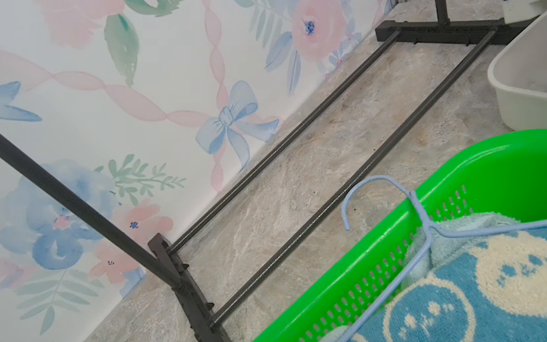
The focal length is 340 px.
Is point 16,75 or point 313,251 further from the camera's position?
point 16,75

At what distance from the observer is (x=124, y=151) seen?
0.553m

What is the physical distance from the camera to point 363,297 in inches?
9.96

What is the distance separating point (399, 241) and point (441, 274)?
0.221 ft

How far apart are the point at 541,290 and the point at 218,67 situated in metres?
0.559

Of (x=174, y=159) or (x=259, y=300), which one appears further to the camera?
(x=174, y=159)

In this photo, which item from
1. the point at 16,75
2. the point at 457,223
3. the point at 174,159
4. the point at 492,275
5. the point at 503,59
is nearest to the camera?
the point at 492,275

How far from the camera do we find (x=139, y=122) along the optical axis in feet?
1.839

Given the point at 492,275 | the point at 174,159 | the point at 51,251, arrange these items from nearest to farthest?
the point at 492,275 → the point at 51,251 → the point at 174,159

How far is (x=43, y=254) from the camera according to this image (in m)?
0.509

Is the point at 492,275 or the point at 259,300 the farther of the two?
the point at 259,300

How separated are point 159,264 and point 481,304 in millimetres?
375

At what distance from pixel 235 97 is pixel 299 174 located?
0.202 metres

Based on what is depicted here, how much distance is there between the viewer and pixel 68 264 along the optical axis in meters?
0.528

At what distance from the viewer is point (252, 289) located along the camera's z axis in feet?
1.316

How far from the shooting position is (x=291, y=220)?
47.0 cm

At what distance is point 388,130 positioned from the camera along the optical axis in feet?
1.636

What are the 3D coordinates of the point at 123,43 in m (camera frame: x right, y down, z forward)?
(-0.216, -0.170, 0.532)

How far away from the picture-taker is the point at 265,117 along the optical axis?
2.254ft

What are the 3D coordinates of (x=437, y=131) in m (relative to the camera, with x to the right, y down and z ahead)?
(0.220, -0.047, 0.445)

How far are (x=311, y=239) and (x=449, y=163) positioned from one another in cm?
20.4

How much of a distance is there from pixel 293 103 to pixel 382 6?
0.327 m

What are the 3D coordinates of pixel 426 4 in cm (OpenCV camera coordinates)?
(32.2, -32.1, 71.9)
